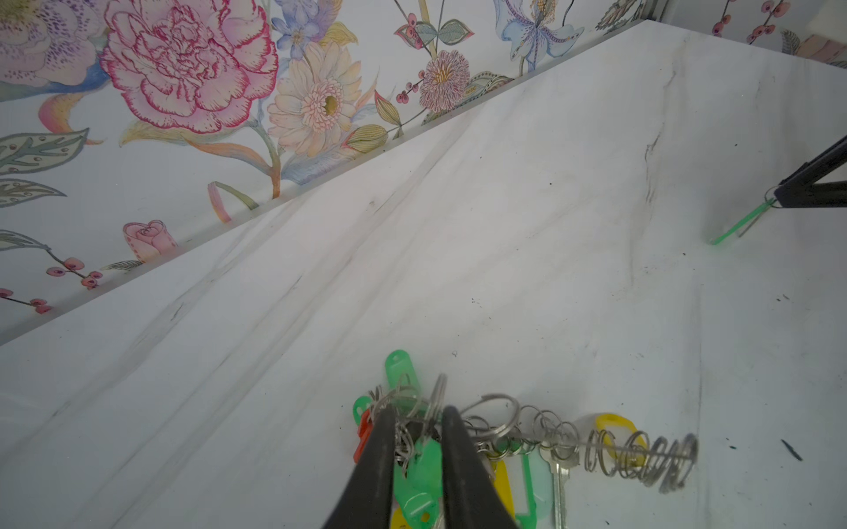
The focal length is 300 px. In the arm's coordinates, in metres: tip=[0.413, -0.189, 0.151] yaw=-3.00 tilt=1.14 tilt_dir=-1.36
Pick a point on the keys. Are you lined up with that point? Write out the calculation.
Keys: pixel (556, 463)
Spot straight below the gripper: (445, 470)
Offset right in the picture ≈ 0.075 m
Offset up in the picture ≈ 0.002 m
Picture right, in the arm's axes = (cos(yaw), sin(yaw)) = (cos(-3.00), sin(-3.00)) = (-0.990, -0.141)
Picture up, in the arm's axes = (-sin(yaw), cos(yaw)) = (0.141, -0.990)
Move = offset right · picture right + offset up · picture up = 0.075 · (-0.990, -0.141) + 0.002 · (0.141, -0.990) = (-0.074, -0.013) m
Goal = tip + move = (0.413, -0.189) + (-0.074, -0.013) = (0.339, -0.202) m
Length of the move = √((-0.074)² + (-0.013)²) = 0.075 m
Lined up (within 0.02 m)? 0.075 ≥ 0.02, so no
